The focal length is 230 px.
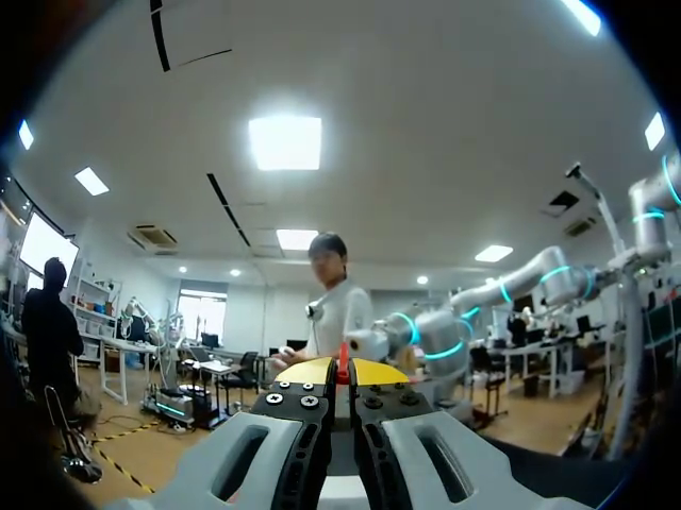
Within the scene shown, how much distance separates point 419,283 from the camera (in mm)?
4914

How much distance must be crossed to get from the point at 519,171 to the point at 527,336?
268.6 centimetres

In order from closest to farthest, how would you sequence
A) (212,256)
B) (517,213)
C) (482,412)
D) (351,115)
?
1. (351,115)
2. (482,412)
3. (517,213)
4. (212,256)

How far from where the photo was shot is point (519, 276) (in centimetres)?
62.0

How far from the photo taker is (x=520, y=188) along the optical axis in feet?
6.663

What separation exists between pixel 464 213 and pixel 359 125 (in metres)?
1.884

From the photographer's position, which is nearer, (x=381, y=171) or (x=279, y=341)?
(x=381, y=171)

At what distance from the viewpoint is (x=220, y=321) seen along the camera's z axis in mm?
4618

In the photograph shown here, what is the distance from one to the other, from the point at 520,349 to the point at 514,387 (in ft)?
3.086

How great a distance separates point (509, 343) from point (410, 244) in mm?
3084

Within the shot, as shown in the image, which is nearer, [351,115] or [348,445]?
[348,445]

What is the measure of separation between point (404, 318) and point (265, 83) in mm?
1656

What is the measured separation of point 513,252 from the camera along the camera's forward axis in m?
3.862

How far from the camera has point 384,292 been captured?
503.4 cm

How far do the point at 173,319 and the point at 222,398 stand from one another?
4.703 feet

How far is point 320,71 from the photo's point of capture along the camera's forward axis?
3.578 ft

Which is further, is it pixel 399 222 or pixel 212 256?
pixel 212 256

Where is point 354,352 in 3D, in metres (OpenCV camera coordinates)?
(0.020, 0.194, 0.462)

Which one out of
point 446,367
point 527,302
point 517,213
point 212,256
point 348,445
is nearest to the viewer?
point 446,367

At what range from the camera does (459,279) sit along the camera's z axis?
4867 mm

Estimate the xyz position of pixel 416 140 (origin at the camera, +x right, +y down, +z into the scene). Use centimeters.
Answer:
(60.9, -105.0, 166.7)

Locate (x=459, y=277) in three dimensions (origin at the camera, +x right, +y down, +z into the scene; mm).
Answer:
(2635, 351, 4772)

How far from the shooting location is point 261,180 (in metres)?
2.076
